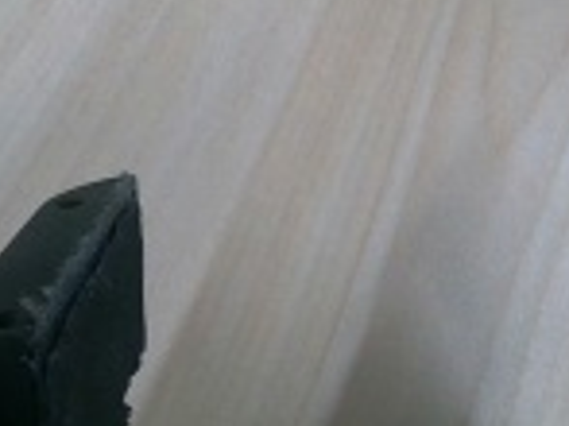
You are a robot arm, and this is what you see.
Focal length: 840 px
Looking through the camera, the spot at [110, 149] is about 14 cm away.
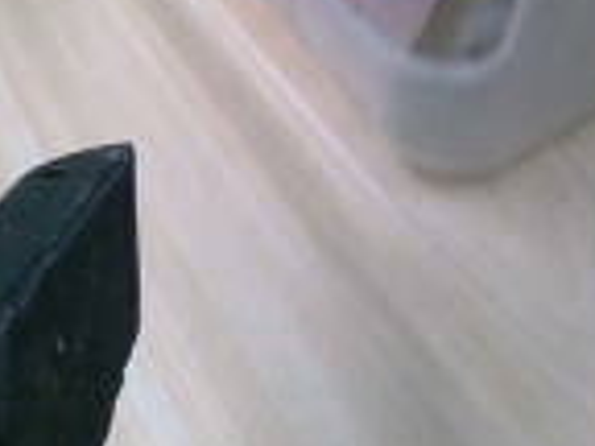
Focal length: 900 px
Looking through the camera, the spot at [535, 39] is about 17 cm away.
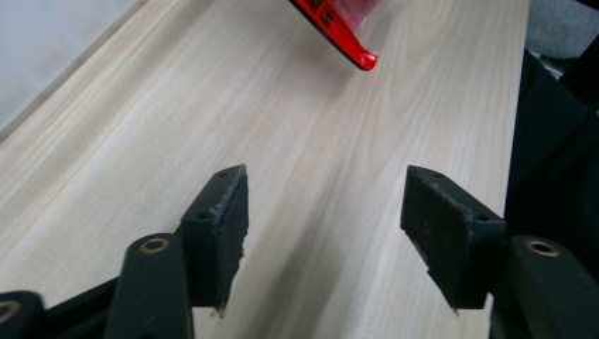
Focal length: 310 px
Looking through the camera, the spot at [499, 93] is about 19 cm away.
